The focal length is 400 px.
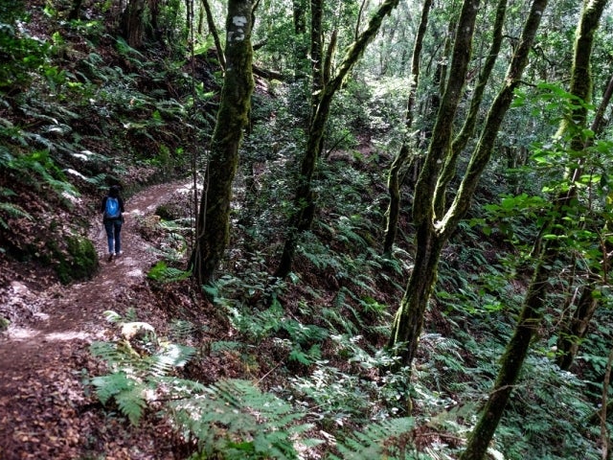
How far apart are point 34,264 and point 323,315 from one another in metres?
6.07

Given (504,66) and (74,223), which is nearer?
(74,223)

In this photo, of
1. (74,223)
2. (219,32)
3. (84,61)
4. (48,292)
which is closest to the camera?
(48,292)

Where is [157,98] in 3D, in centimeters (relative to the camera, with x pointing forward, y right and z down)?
(1629, -594, -527)

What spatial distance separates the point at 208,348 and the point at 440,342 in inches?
278

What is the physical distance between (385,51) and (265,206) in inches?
1373

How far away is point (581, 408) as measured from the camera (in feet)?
31.0

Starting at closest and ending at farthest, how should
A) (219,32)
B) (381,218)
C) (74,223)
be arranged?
(74,223)
(381,218)
(219,32)

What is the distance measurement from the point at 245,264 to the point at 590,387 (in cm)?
1240

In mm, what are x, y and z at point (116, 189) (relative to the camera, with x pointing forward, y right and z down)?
(8114, -3764, -808)

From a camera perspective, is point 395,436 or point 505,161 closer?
point 395,436

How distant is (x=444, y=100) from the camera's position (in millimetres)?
7455

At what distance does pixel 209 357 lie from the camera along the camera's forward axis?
5840 millimetres

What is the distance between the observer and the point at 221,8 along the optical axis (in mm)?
31262

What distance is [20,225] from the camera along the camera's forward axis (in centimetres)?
650

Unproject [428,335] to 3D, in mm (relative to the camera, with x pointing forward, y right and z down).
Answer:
(8769, 2704, 2339)

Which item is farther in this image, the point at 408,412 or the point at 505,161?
the point at 505,161

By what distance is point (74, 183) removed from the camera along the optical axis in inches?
378

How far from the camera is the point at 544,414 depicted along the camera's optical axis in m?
8.58

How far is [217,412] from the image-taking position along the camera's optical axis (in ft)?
11.0

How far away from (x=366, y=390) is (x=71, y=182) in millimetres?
7990

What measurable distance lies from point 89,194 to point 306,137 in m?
5.49

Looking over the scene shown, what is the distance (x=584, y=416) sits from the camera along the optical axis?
9.12m
